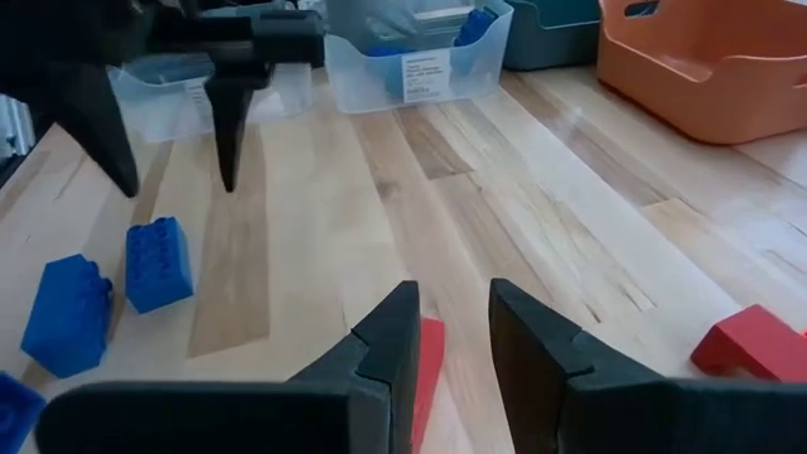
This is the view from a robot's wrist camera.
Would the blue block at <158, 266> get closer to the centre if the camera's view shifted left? yes
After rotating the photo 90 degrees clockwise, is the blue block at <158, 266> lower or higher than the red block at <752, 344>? higher
